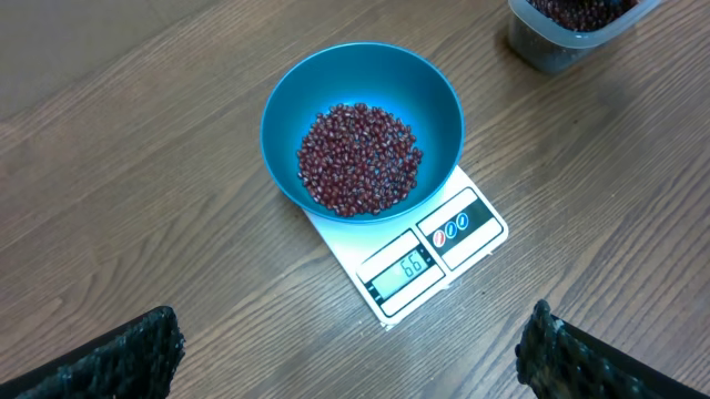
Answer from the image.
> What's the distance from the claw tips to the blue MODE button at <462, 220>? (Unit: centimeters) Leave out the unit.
27.4
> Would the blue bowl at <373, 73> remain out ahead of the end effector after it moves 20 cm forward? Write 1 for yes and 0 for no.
1
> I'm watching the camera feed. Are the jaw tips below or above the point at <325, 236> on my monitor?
below
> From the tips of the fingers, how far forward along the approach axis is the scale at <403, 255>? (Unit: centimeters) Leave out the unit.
21.3
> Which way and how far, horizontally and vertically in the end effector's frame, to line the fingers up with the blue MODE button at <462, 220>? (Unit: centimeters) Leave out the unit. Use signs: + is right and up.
+10.2, -9.8
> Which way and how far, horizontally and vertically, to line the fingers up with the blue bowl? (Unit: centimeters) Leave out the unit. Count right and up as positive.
+1.6, +2.9
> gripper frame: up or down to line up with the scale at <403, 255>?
down
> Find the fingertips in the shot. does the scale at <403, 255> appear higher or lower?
higher
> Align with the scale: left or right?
right
